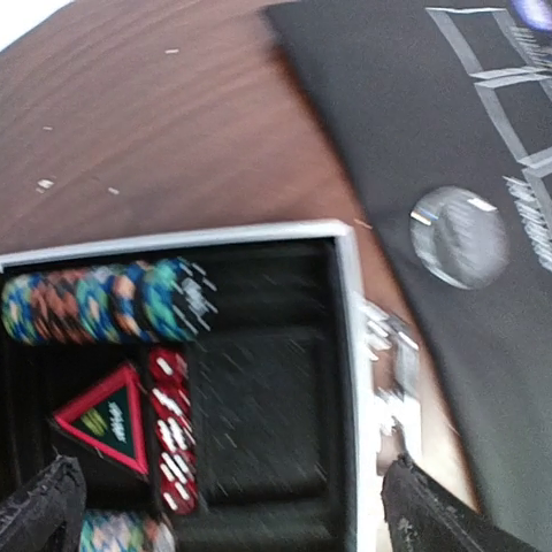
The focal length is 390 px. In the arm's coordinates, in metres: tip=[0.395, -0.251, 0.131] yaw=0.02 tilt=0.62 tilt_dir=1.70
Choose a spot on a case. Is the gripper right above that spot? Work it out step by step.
Case: at (184, 236)
Where the gripper would land: (252, 418)
Offset right in the picture ~ -0.033 m
Offset up in the picture ~ 0.097 m
Picture right, in the arm's axes = (cos(yaw), sin(yaw)) = (cos(0.02), sin(0.02)) = (1.000, 0.020)
Picture up, in the arm's axes = (-sin(yaw), cos(yaw)) = (-0.020, 1.000)
Move = offset right * picture right + offset up * picture up = -0.033 * (1.000, 0.020) + 0.097 * (-0.020, 1.000) = (-0.035, 0.096) m
Goal = tip + move = (0.395, -0.251) + (-0.035, 0.096) = (0.360, -0.155) m
Distance to move = sqrt((-0.035)**2 + 0.096**2) = 0.102 m
Lined up (within 0.02 m)? 0.102 >= 0.02, so no
